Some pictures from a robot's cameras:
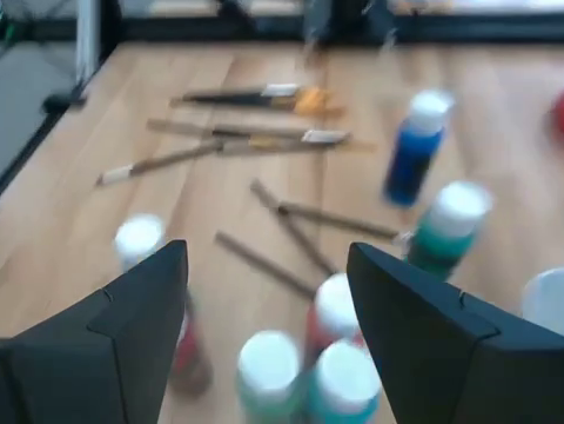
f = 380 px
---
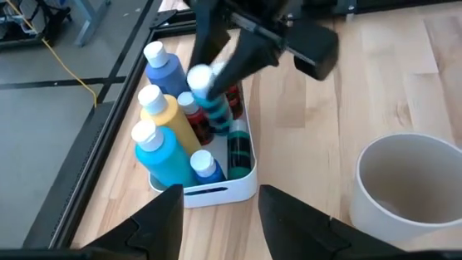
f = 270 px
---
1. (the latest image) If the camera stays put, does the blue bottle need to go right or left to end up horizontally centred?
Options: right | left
right
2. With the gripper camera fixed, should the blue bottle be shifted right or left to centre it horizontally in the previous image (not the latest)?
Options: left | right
left
